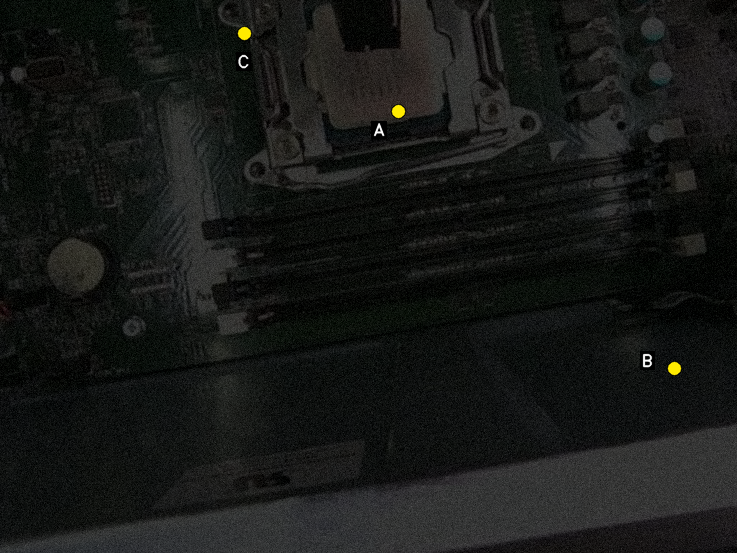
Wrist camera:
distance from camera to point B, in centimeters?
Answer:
11.3 centimeters.
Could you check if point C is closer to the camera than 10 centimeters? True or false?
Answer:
False.
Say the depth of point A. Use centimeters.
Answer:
Roughly 18.6 centimeters from the viewpoint.
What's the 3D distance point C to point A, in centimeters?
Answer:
Somewhere around 6.2 centimeters.
